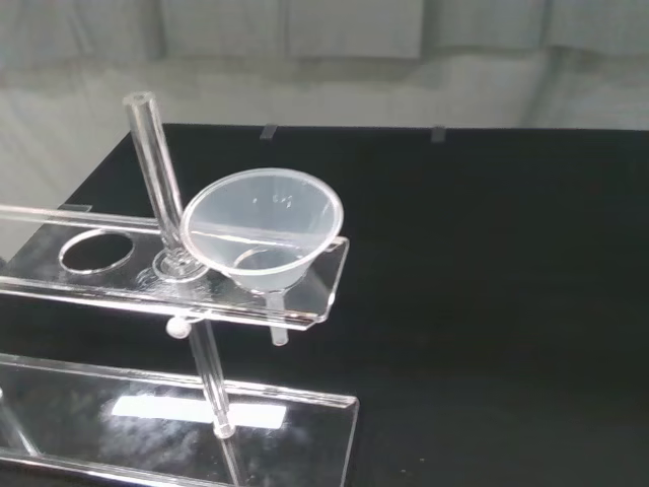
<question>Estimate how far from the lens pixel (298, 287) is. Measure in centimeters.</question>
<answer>Around 35.3 cm</answer>
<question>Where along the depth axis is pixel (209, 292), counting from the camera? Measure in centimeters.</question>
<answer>Around 35.3 cm</answer>
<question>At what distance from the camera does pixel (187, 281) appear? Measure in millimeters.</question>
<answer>Around 358 mm</answer>
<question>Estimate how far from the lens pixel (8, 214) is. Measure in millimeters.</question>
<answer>Around 426 mm</answer>
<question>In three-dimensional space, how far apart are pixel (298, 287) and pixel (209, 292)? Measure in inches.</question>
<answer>Around 2.0 in</answer>
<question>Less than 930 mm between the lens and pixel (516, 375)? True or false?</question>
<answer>True</answer>
